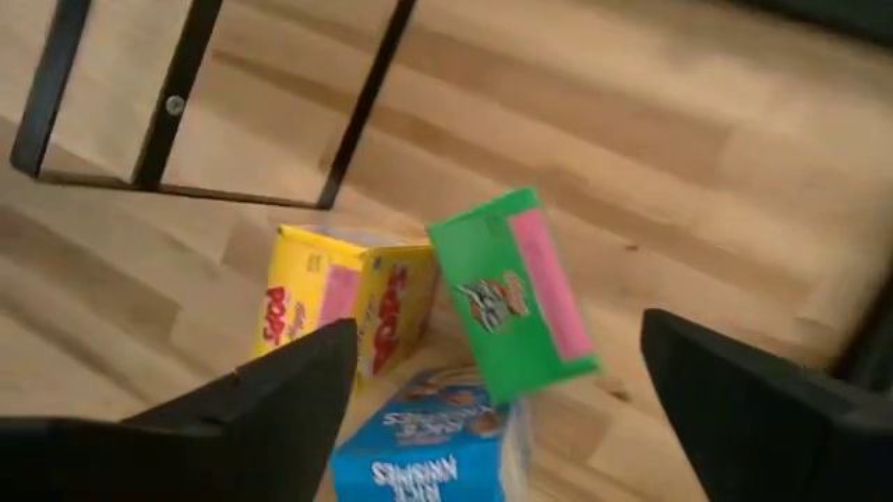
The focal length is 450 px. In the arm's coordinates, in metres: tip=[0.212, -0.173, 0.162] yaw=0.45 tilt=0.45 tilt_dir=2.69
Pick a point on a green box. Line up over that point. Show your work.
Green box: pixel (509, 292)
Spot straight below the gripper: (528, 301)
Error right in the picture ≈ -0.007 m
Error up in the picture ≈ 0.003 m
Picture right, in the arm's axes = (cos(yaw), sin(yaw)) = (cos(0.45), sin(0.45)) = (0.900, 0.435)
Picture up, in the arm's axes = (-sin(yaw), cos(yaw)) = (-0.435, 0.900)
Move = error right × picture right + error up × picture up = -0.007 × (0.900, 0.435) + 0.003 × (-0.435, 0.900) = (-0.008, 0.000) m
Target = tip + move = (0.212, -0.173) + (-0.008, 0.000) = (0.204, -0.173) m
Length of the move = √((-0.008)² + 0.000²) = 0.008 m
Lined up already (within 0.02 m)? 0.008 < 0.02, so yes
